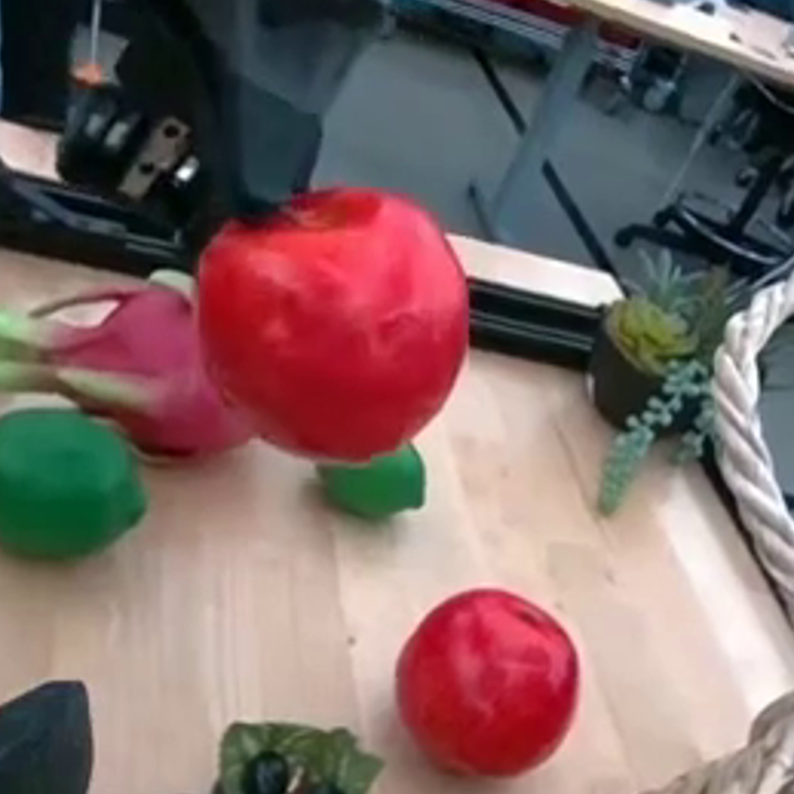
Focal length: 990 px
Which way across the photo must the red apple at pixel 485,675 be dragged so that it reaches the dragon fruit at pixel 118,363? Answer right or left. left
Would the gripper, opening to 0.03 meters, be wide enough for the red apple at pixel 485,675? (yes/no) No.
Toward the dragon fruit at pixel 118,363 in the image: is the red apple at pixel 485,675 moved up or down? up
